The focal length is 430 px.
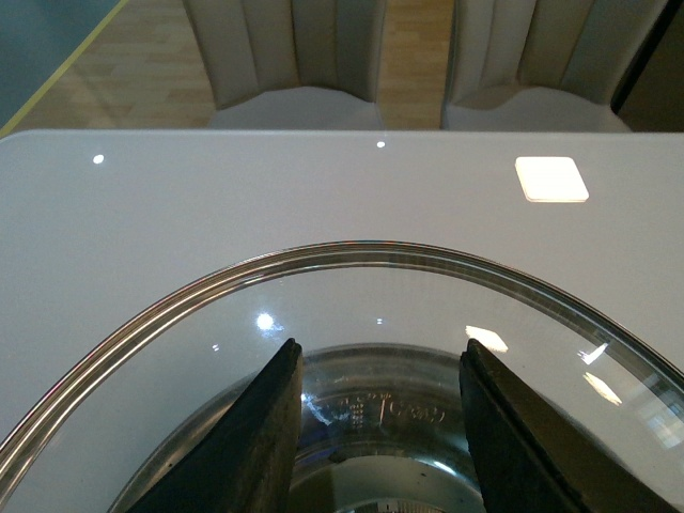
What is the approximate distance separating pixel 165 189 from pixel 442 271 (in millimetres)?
428

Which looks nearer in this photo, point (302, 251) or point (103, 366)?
point (103, 366)

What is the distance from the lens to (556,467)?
0.06 m

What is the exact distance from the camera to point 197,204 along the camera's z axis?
1.622 ft

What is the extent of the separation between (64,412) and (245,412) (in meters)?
0.10

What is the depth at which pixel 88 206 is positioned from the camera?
49.8cm

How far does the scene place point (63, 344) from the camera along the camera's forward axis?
1.254 ft

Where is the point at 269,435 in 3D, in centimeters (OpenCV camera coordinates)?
(-1.2, 3.0, 7.4)

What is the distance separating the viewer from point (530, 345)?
16.8cm

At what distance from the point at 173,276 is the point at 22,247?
0.18 metres

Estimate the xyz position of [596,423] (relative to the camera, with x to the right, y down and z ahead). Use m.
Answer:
(0.090, 0.057, 0.149)

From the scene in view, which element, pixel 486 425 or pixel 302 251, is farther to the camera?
pixel 302 251

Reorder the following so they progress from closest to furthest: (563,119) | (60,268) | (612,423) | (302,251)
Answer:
(612,423) → (302,251) → (60,268) → (563,119)

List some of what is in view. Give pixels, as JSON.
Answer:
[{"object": "glass lid", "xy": [374, 282]}]

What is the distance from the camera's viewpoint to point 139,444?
0.16 m

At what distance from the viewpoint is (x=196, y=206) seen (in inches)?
19.37

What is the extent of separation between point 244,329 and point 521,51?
122.5cm

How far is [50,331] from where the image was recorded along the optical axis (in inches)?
15.38
